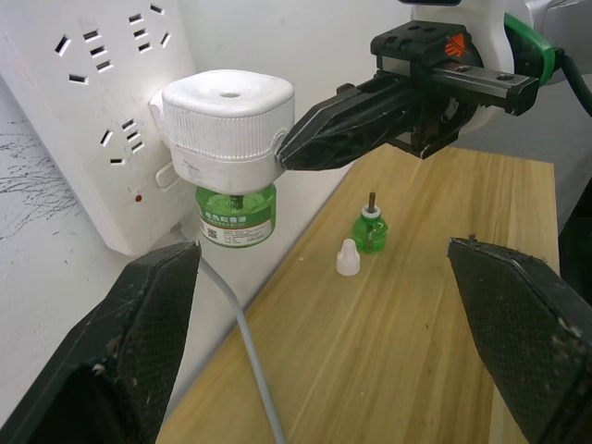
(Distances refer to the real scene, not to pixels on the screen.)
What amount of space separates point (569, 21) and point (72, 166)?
256 mm

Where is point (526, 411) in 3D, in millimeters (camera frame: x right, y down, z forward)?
(45, 37, 69)

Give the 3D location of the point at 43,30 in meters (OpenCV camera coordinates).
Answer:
(-0.094, -0.071, 0.134)

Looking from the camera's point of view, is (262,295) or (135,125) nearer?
(135,125)

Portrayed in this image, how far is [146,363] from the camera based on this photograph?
2.63 inches

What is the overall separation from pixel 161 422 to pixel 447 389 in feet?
0.94

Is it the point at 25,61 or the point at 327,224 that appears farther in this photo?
the point at 327,224

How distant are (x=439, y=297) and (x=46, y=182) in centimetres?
34.3

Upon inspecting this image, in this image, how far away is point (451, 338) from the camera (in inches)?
13.08

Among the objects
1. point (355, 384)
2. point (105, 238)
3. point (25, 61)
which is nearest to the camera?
point (25, 61)

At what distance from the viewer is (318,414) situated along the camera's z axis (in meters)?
0.29

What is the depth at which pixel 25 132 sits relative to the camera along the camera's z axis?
0.536 feet

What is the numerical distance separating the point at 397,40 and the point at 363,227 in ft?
0.84

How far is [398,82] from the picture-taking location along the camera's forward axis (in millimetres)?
175

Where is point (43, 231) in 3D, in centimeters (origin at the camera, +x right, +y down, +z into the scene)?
(-13.0, 0.5, 18.4)

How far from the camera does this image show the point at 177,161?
17.4 centimetres

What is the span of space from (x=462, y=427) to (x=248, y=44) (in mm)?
338

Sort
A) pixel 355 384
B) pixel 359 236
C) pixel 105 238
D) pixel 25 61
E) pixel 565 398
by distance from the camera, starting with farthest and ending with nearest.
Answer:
pixel 359 236 → pixel 355 384 → pixel 105 238 → pixel 25 61 → pixel 565 398

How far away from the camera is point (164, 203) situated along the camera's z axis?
0.21 metres

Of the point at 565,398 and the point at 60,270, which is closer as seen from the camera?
the point at 565,398

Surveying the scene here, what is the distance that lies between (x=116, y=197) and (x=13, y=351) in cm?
10.0

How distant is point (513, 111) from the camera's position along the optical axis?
155mm

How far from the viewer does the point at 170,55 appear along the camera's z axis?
18.1 cm
